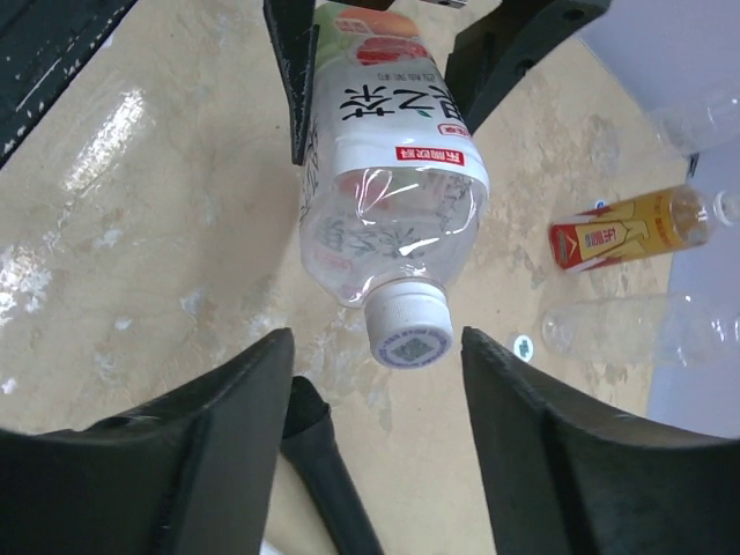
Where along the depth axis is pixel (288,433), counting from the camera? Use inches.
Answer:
12.3in.
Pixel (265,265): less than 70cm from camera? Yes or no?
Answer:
Yes.
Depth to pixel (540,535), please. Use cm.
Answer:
7.8cm.
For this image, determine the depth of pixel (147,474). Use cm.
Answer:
5.9cm.
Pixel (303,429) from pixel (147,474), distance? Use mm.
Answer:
266mm.
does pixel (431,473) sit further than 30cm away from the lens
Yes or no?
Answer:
Yes.
